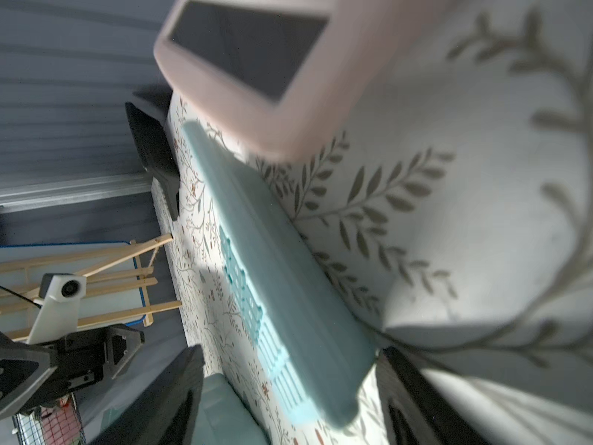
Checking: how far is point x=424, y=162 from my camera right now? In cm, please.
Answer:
6.9 centimetres
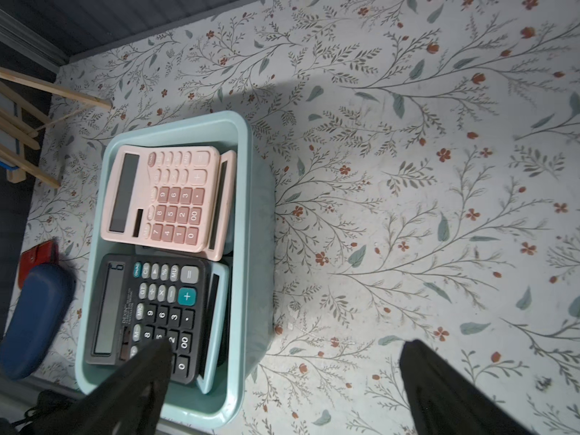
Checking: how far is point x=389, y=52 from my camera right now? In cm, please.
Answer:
37.0 centimetres
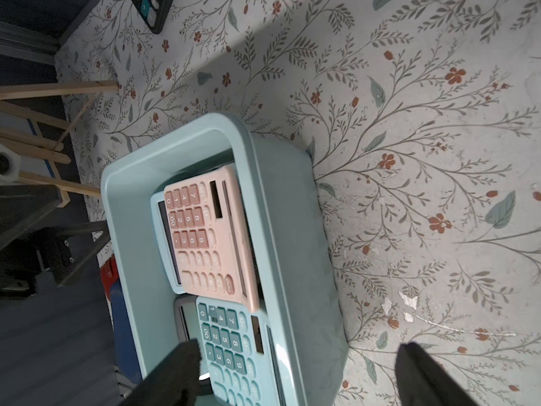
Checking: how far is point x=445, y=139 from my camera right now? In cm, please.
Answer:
23.6 centimetres
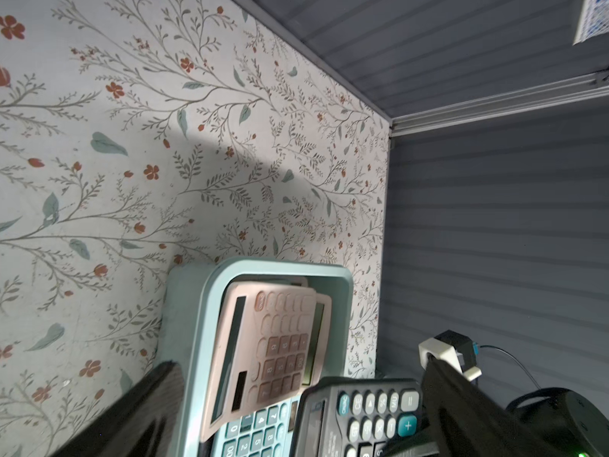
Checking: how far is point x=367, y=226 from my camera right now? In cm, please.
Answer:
65.8 centimetres
